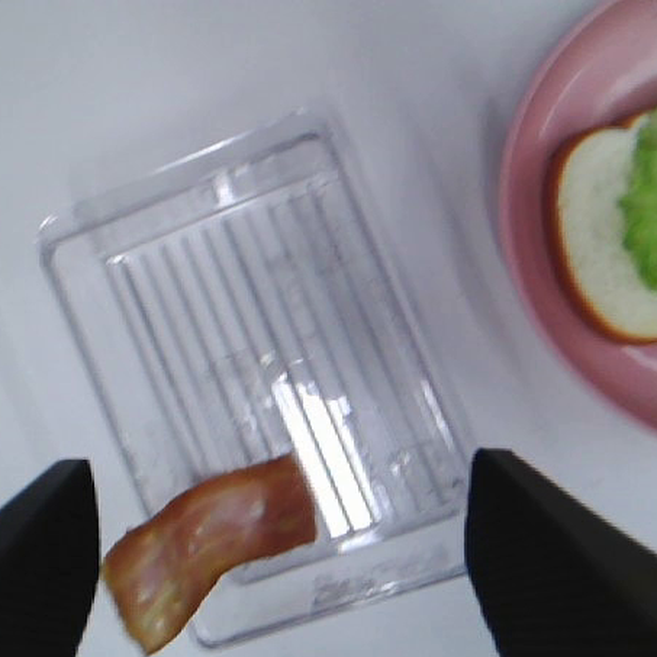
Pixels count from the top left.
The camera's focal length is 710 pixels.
Does the end effector need a leftward or rightward shift to align with the plate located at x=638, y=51? right
How much approach distance remains between the fingertips and the plate? Report lengths in cm. 22.1 centimetres
How far is the bacon strip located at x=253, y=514 from the fingertips, broken down into sideways, up-down and forward-back? Report lengths in cm. left 0.9 centimetres; down 13.4 centimetres; forward 18.0 centimetres
Up or down, going by the wrist camera, to point the end effector at the plate? up
